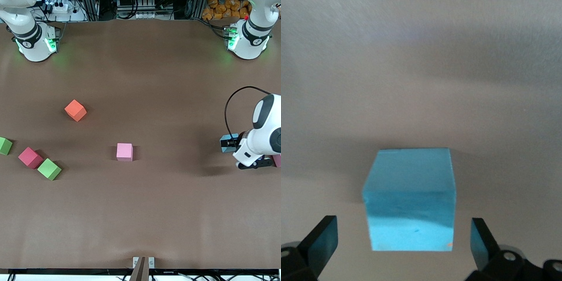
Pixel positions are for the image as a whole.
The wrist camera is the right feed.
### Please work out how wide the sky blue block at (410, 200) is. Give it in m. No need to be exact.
0.06 m

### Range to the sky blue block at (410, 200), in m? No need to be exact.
0.15 m

